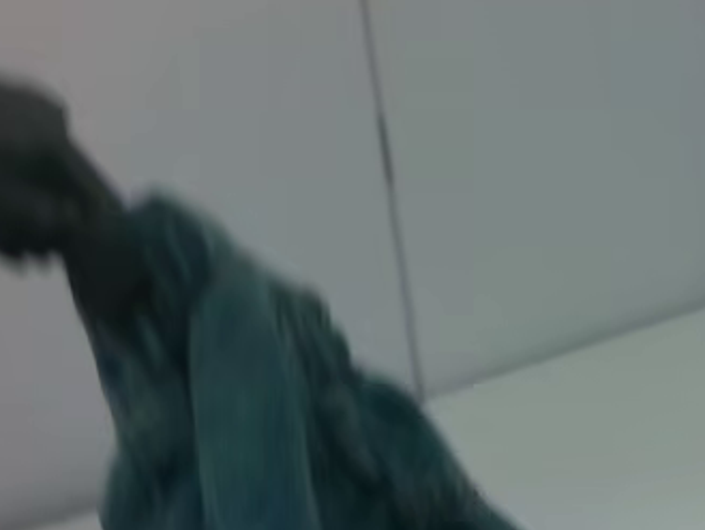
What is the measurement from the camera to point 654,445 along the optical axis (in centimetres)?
79.0

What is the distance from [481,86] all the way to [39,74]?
334 millimetres

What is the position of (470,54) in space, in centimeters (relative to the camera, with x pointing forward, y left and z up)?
(97.4, -8.8, 15.6)

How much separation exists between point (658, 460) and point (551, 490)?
73 mm

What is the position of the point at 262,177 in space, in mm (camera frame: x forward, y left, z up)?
(886, 60, 58)

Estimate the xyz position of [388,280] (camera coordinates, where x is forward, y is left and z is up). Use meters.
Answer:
(0.952, -0.026, -0.011)

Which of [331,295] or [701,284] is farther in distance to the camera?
[701,284]

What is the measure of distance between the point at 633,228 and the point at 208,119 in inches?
15.93

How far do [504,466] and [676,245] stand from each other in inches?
15.71

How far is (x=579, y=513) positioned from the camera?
2.253ft

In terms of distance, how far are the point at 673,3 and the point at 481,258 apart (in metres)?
0.288

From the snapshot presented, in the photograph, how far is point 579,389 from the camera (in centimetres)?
96.9

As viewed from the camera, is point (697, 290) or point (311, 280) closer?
point (311, 280)

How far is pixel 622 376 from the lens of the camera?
3.243 feet

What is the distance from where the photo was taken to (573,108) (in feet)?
3.401

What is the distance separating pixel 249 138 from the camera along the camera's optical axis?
87.8cm

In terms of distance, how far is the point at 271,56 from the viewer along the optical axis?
88.2cm

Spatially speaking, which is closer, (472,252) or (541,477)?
(541,477)

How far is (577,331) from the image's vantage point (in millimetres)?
1067

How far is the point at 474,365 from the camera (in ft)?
3.304

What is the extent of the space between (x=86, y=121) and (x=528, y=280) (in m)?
0.379
